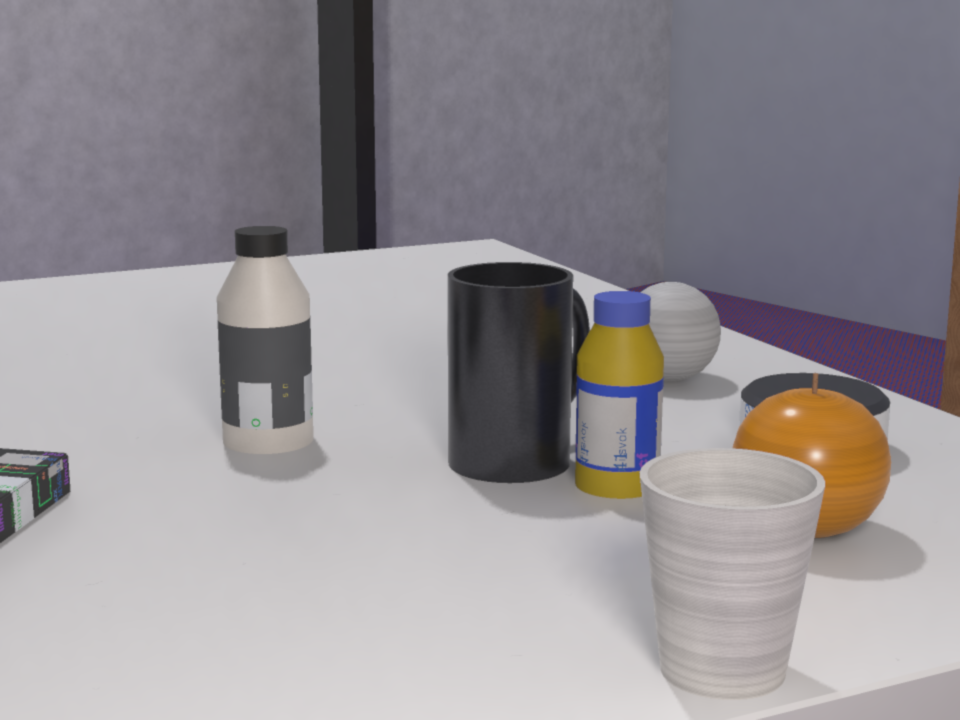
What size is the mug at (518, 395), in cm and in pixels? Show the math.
Actual span ≈ 12.8 cm
Edges: (518, 262), (519, 482)
Span in pixels = √((519 − 518)² + (482 − 262)²) = 220 px
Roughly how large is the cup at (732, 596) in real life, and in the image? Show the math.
Actual span ≈ 10.2 cm
Edges: (732, 449), (732, 699)
Span in pixels = 699 − 449 = 250 px
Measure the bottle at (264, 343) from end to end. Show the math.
Actual span ≈ 13.0 cm
Edges: (261, 226), (267, 453)
Span in pixels = √((267 − 261)² + (453 − 226)²) = 227 px
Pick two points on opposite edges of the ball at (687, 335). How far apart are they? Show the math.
Actual span ≈ 6.1 cm
Edges: (673, 282), (698, 372)
Span in pixels = √((698 − 673)² + (372 − 282)²) = 93 px
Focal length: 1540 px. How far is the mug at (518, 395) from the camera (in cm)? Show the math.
Distance = focal length × actual span ÷ span in pixels = 1540 × 12.8 ÷ 220 = 89.6 cm
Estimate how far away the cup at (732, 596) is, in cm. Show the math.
Distance = focal length × actual span ÷ span in pixels = 1540 × 10.2 ÷ 250 = 62.8 cm
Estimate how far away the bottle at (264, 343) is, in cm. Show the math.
Distance = focal length × actual span ÷ span in pixels = 1540 × 13.0 ÷ 227 = 88.2 cm
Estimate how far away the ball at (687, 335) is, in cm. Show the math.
Distance = focal length × actual span ÷ span in pixels = 1540 × 6.1 ÷ 93 = 101.0 cm
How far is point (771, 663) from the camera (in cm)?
60.0
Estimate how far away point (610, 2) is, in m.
4.67
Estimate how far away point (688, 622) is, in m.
0.59
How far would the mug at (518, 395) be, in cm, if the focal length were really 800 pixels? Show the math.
Distance = focal length × actual span ÷ span in pixels = 800 × 12.8 ÷ 220 = 46.5 cm
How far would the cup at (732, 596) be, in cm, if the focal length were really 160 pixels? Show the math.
Distance = focal length × actual span ÷ span in pixels = 160 × 10.2 ÷ 250 = 6.5 cm
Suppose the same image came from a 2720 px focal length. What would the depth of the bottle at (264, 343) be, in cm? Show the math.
Distance = focal length × actual span ÷ span in pixels = 2720 × 13.0 ÷ 227 = 155.8 cm
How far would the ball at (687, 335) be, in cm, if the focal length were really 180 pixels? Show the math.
Distance = focal length × actual span ÷ span in pixels = 180 × 6.1 ÷ 93 = 11.8 cm
